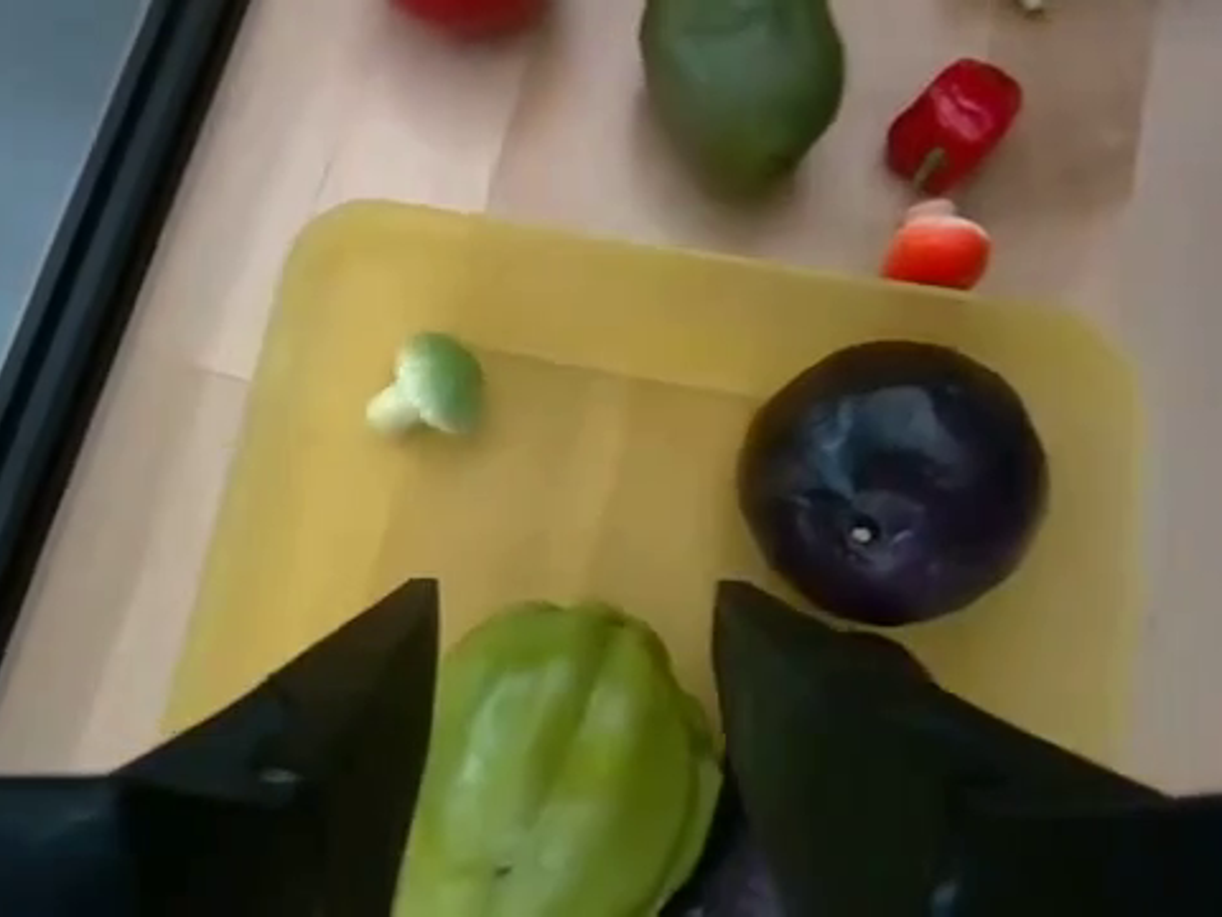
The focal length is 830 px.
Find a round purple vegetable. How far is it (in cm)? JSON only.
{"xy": [894, 487], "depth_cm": 17.8}
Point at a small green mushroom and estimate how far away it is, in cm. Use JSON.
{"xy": [436, 393], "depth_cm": 22.9}
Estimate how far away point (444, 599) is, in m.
0.237
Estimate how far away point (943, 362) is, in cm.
18.5
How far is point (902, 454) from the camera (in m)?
0.178
